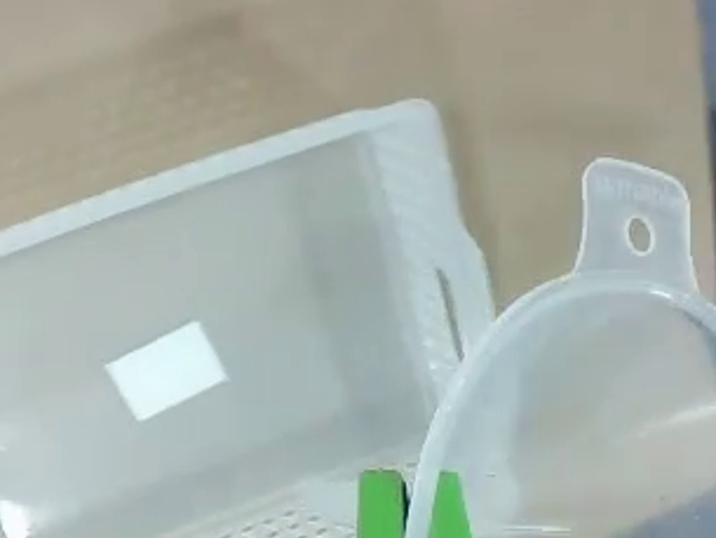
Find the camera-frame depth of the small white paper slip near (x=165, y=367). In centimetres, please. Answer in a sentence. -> The camera sees the small white paper slip near (x=165, y=367) at a depth of 41.1 centimetres.
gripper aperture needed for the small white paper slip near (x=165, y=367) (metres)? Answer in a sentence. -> Edge to edge, the small white paper slip near (x=165, y=367) spans 0.034 metres.
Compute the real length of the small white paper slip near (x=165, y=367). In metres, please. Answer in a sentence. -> In real life, the small white paper slip near (x=165, y=367) is about 0.053 metres long.
